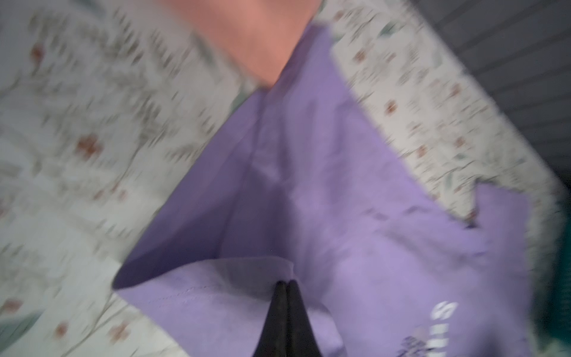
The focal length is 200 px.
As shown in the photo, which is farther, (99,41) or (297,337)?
(99,41)

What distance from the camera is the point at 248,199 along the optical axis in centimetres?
18.1

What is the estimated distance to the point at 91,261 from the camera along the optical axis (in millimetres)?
141

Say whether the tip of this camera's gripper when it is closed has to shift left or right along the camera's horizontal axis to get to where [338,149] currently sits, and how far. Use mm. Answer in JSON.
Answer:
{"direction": "right", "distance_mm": 58}

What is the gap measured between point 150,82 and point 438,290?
39.3 centimetres

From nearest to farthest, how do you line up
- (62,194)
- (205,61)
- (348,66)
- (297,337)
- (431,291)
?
1. (297,337)
2. (62,194)
3. (205,61)
4. (348,66)
5. (431,291)

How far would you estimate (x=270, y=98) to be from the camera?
0.630ft

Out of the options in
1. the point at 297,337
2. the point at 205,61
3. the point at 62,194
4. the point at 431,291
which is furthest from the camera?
the point at 431,291

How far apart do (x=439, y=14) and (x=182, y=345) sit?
0.500 metres

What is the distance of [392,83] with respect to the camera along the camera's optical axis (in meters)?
0.260

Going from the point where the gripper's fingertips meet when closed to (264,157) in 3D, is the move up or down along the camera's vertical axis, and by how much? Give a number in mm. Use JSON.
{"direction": "up", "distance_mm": 70}

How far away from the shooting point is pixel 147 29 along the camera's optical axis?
6.29 inches

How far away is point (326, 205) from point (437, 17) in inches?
13.61

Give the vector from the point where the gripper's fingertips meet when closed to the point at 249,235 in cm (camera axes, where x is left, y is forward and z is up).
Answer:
(3.2, 8.5, 0.4)

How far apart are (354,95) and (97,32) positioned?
237mm

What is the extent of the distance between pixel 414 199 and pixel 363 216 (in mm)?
87

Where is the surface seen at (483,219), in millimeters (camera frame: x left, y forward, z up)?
(-313, 316, -59)

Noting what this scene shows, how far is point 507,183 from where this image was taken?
35.5 centimetres

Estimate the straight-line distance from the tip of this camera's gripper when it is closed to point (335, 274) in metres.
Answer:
0.131

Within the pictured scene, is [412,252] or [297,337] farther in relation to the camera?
[412,252]

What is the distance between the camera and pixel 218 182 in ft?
0.572

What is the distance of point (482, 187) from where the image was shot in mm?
322

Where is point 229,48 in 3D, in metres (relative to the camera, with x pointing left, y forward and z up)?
(0.046, 0.164, 0.100)

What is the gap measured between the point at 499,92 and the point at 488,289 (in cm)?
32.4

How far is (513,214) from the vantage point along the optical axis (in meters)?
0.343

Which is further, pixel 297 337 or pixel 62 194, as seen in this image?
pixel 62 194

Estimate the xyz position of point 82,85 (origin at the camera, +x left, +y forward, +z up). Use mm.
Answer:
(146, 143, 62)
